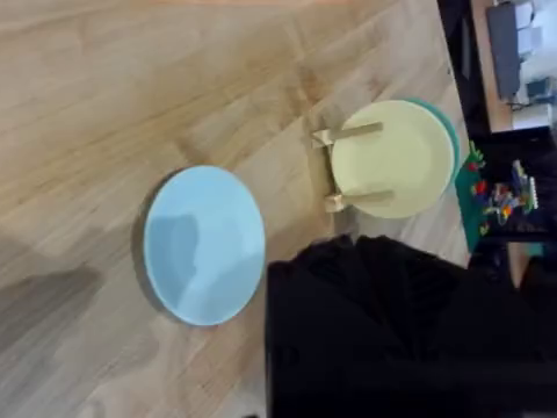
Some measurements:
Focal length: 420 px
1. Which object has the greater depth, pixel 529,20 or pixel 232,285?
pixel 529,20
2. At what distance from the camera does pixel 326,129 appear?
0.429 m
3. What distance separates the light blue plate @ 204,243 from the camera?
0.302 m
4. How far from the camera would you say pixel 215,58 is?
0.333 m
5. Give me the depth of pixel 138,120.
0.272 m
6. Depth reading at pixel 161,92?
0.289 m
